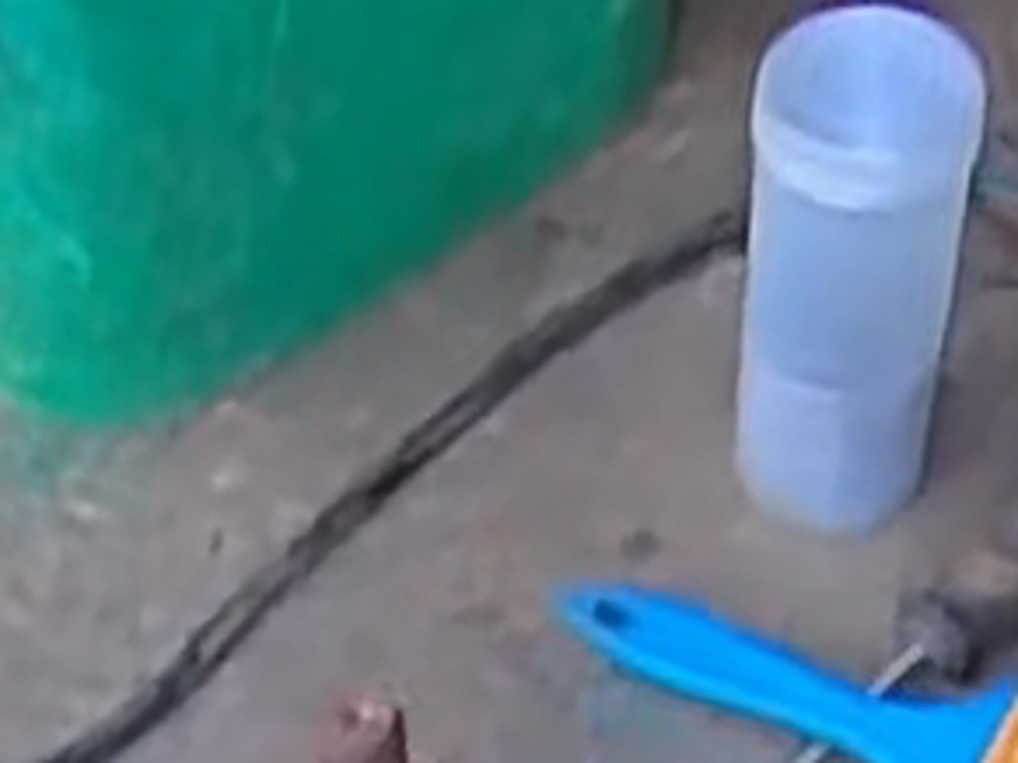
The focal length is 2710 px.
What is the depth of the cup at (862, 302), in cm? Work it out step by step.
Edges: (889, 3), (812, 533)
True size ~ 14.5 cm
Size in pixels = sqrt((889 - 812)**2 + (533 - 3)**2) = 536 px
Distance = focal length * true size / size in pixels = 2710 * 14.5 / 536 = 73.3 cm
